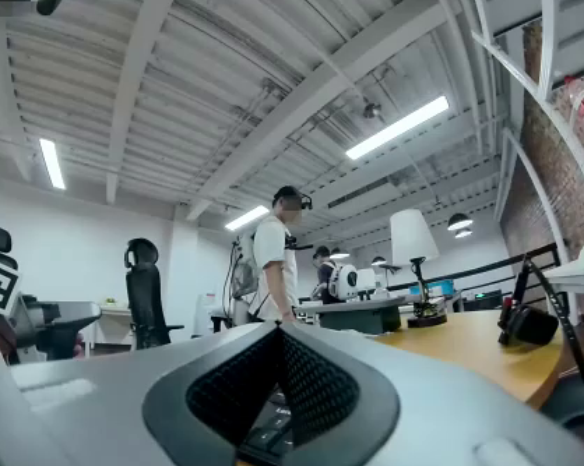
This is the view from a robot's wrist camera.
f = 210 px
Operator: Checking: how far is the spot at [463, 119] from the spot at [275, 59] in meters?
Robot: 2.68
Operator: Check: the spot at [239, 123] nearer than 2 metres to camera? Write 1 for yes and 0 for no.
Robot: 0
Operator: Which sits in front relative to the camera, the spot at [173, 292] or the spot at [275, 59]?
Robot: spot at [275, 59]
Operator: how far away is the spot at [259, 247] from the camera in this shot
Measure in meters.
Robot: 1.21
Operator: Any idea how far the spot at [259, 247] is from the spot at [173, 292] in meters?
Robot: 3.66
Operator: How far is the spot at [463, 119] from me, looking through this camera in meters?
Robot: 2.32
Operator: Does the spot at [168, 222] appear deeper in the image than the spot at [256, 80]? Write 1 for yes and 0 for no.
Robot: 1
